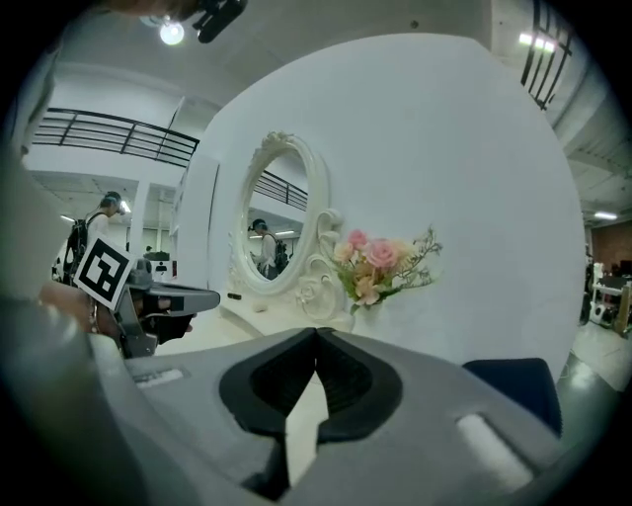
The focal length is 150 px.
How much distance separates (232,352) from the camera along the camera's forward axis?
0.200 ft

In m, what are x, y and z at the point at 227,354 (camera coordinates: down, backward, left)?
(0.049, -0.058, 0.044)

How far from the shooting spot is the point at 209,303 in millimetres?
172

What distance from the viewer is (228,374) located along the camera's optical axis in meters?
0.045

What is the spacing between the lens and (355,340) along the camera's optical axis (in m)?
0.081

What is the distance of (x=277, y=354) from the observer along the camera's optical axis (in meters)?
0.066

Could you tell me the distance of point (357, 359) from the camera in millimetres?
61

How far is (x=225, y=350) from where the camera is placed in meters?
0.061

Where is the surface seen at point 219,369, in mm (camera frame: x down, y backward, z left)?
(48, -46, 40)

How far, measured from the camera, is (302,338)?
0.283 feet

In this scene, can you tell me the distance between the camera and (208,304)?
17.0 cm
